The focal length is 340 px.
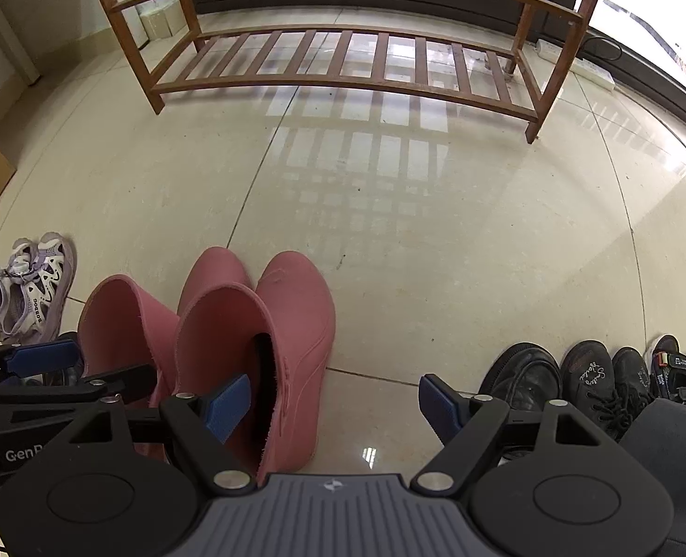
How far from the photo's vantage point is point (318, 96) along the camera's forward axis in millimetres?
534

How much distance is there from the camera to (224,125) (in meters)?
0.514

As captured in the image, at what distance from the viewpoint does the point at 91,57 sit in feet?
2.388

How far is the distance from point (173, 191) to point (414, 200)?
346 millimetres

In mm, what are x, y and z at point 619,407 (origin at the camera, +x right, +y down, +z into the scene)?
(304, 135, 268)

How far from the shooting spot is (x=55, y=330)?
37.0 cm

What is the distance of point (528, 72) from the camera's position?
47.1 centimetres

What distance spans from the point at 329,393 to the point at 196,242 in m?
0.256

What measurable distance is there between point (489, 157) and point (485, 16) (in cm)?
52.0

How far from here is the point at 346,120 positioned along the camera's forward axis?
1.662 feet

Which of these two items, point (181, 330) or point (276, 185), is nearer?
point (181, 330)

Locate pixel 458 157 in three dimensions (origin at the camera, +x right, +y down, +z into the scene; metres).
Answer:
(0.172, -0.180, 0.475)

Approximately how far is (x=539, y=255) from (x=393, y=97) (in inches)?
13.73

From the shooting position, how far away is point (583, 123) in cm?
52.9

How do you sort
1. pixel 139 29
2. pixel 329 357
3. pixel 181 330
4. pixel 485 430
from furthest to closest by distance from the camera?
pixel 139 29 > pixel 329 357 > pixel 181 330 > pixel 485 430

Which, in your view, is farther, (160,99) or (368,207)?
(160,99)

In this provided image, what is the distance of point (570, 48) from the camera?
315 mm

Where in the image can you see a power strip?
(591, 67)
